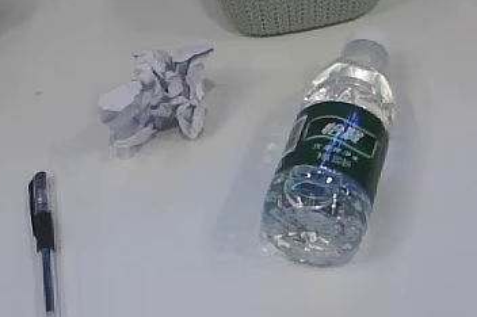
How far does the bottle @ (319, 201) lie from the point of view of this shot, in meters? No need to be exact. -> about 0.36m
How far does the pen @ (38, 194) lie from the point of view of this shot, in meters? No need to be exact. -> about 0.45m
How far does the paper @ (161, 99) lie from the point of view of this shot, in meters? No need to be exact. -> about 0.45m
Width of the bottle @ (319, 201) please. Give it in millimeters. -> about 56mm
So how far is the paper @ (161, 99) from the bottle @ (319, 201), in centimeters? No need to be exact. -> about 15cm
